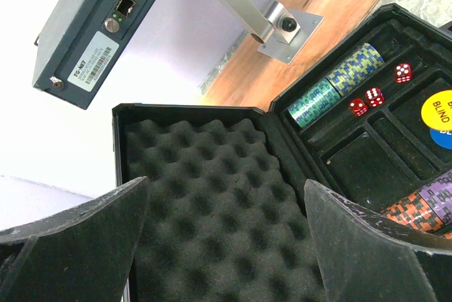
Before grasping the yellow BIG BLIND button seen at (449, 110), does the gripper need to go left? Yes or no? No.
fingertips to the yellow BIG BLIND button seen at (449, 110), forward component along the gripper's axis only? 14.4 centimeters.
